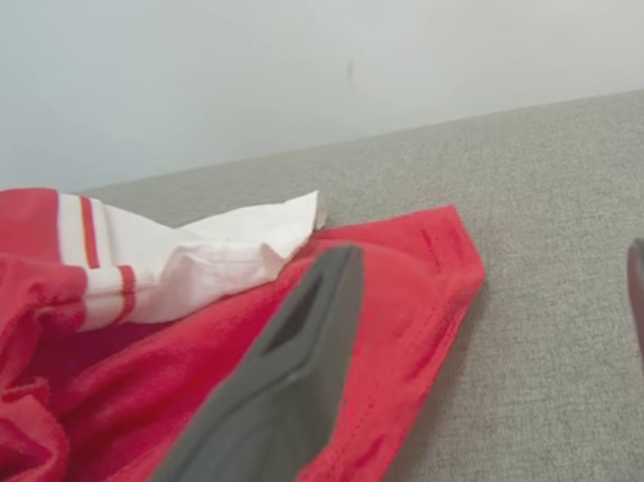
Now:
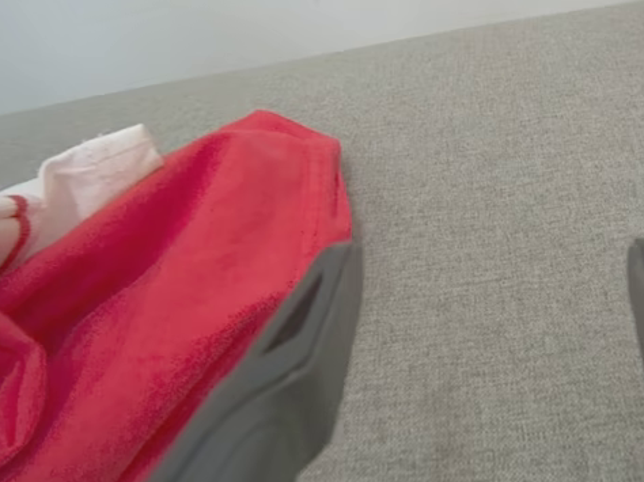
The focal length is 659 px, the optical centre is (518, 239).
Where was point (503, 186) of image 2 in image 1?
[545, 294]
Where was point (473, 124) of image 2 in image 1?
[512, 224]
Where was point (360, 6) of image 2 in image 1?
[394, 86]
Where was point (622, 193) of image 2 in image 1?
out of view
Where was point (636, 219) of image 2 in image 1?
out of view
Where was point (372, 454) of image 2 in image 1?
out of view
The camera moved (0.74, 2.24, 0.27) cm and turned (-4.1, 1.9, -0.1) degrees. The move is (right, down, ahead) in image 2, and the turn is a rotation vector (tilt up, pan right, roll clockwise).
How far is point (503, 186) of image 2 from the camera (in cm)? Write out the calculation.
Match in image 1: (545, 294)
Lens distortion: small
Corrected for the turn = (545, 294) rotated by (4.1, -1.9, 0.1) degrees = (523, 247)
Shift in y = 247 − 186 = 61 px
Pixels from centre = 247 − 239 = 8 px
Depth = (focal length × move down − pixels from centre × move ahead) ÷ shift = (659 × 2.24 − 8 × 0.27) ÷ 61 = (1476.16 − 2.16) ÷ 61 = 1474 ÷ 61 = 24.2 cm
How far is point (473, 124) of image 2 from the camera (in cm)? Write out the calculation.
Match in image 1: (512, 224)
Lens distortion: small
Corrected for the turn = (512, 224) rotated by (4.1, -1.9, 0.1) degrees = (490, 177)
Shift in y = 177 − 124 = 53 px
Pixels from centre = 177 − 239 = -62 px
Depth = (focal length × move down − pixels from centre × move ahead) ÷ shift = (659 × 2.24 − (-62) × 0.27) ÷ 53 = (1476.16 − (-16.74)) ÷ 53 = 1492.9 ÷ 53 = 28.2 cm
